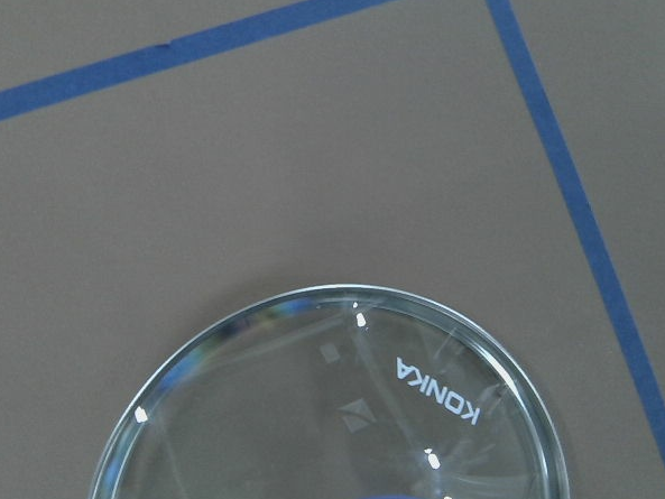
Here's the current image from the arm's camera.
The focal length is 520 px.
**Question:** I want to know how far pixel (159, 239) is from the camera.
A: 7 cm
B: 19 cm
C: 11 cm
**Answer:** B: 19 cm

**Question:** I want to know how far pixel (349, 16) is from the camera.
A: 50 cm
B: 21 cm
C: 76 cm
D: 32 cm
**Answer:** B: 21 cm

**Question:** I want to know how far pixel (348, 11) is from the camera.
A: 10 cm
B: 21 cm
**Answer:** B: 21 cm

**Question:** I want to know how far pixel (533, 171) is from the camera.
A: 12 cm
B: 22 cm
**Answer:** B: 22 cm

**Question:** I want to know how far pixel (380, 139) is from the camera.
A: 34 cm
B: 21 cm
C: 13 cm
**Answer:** B: 21 cm

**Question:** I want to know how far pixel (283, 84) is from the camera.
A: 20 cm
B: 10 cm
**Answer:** A: 20 cm

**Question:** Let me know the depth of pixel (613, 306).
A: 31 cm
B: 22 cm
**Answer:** B: 22 cm

